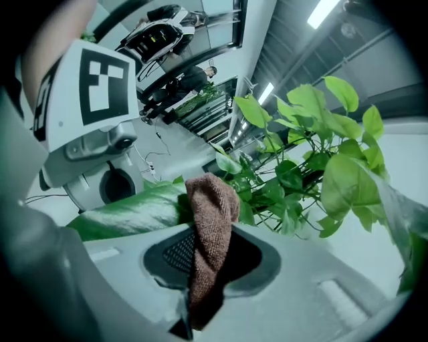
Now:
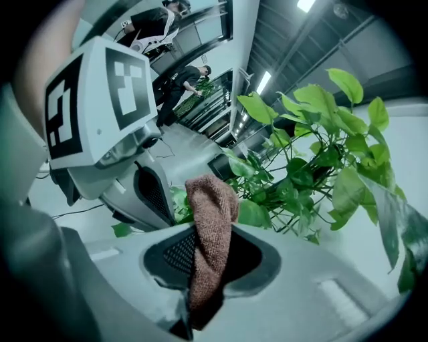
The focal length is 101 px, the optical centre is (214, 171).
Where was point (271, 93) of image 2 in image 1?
[272, 104]
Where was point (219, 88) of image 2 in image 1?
[222, 94]
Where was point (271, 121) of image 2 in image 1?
[265, 125]
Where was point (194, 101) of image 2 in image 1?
[196, 103]
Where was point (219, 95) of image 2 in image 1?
[222, 101]
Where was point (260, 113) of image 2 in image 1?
[255, 116]
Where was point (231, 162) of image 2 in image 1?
[218, 157]
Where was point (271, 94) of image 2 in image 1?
[272, 105]
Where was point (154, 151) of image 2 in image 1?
[149, 147]
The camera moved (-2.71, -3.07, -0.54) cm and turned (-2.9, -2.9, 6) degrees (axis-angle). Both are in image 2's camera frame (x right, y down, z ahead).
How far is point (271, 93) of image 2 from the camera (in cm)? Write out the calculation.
Same point in image 1: (272, 104)
Lens distortion: too large to triangulate
Depth by eye ≈ 247.0 cm
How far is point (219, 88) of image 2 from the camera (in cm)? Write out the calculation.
Same point in image 1: (222, 94)
Lens distortion: too large to triangulate
Depth by eye ≈ 296.0 cm
